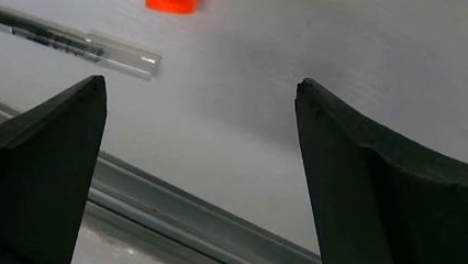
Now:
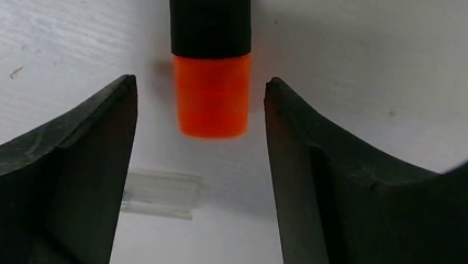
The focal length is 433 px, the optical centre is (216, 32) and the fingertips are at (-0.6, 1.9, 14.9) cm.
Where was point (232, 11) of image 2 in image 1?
out of view
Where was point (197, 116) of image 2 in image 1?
out of view
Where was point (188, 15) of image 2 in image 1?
out of view
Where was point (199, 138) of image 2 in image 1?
[159, 11]
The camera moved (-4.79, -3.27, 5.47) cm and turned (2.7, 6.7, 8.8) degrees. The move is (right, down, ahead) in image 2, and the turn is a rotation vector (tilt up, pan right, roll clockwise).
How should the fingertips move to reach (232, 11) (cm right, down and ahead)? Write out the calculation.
In image 1: out of view, so can't triangulate
Depth ≈ 13.5 cm
Right of the camera = (x - centre x) · depth / focal length = (232 - 216) · 13.5 / 433 = 0.5 cm
Down from the camera = (y - centre y) · depth / focal length = (11 - 32) · 13.5 / 433 = -0.7 cm
Offset = (right, down, depth) - fingertips = (0.5, -0.7, 13.5) - (-0.6, 1.9, 14.9) = (1.1, -2.6, -1.4) cm
Between the fingers? no
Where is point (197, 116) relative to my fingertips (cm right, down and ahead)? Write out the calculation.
In image 1: out of view, so can't triangulate
Depth ≈ 14.7 cm
Right of the camera = (x - centre x) · depth / focal length = (197 - 216) · 14.7 / 433 = -0.6 cm
Down from the camera = (y - centre y) · depth / focal length = (116 - 32) · 14.7 / 433 = 2.9 cm
Offset = (right, down, depth) - fingertips = (-0.6, 2.9, 14.7) - (-0.6, 1.9, 14.9) = (0.0, 1.0, -0.2) cm
Between the fingers? yes
